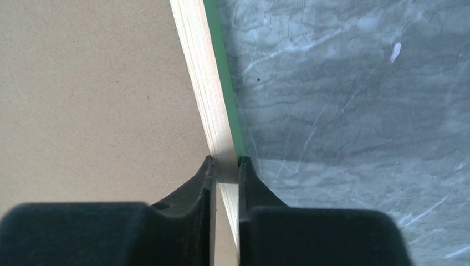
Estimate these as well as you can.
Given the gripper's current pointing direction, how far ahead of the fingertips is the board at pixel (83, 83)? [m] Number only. 0.042
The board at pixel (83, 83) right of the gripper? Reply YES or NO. NO.
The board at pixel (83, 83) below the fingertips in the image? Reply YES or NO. NO.
